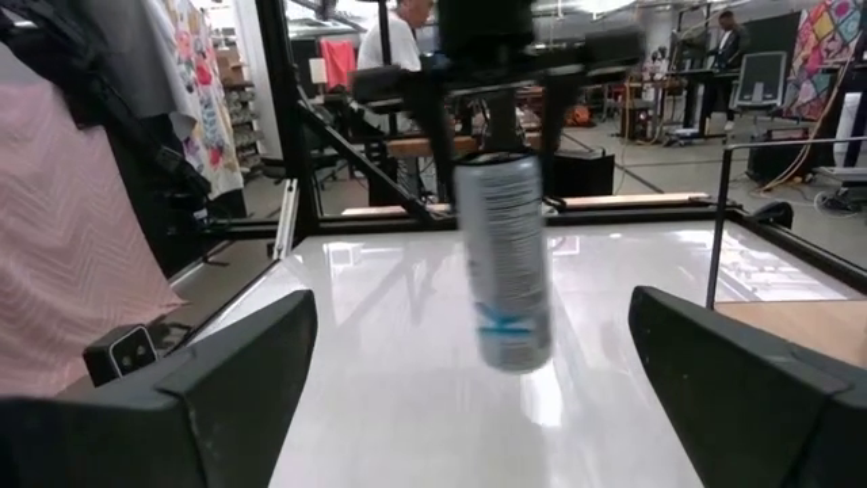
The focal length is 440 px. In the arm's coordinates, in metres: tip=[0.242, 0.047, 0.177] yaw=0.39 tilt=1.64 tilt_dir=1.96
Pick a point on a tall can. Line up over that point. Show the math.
Tall can: at (497, 176)
Where the gripper would land: below the image
Offset right in the image ≈ 0.030 m
Offset up in the image ≈ 0.182 m
Image right, in the arm's axes = (cos(yaw), sin(yaw)) = (cos(0.39), sin(0.39)) = (0.925, 0.380)
Image up, in the arm's axes = (-sin(yaw), cos(yaw)) = (-0.380, 0.925)
Move = offset right · image right + offset up · image up = 0.030 · (0.925, 0.380) + 0.182 · (-0.380, 0.925) = (-0.041, 0.180) m
New position = tip + move = (0.242, 0.047) + (-0.041, 0.180) = (0.201, 0.227) m
Length of the move = √((-0.041)² + 0.180²) = 0.185 m
Lined up already (within 0.02 m)? 0.185 ≥ 0.02, so no
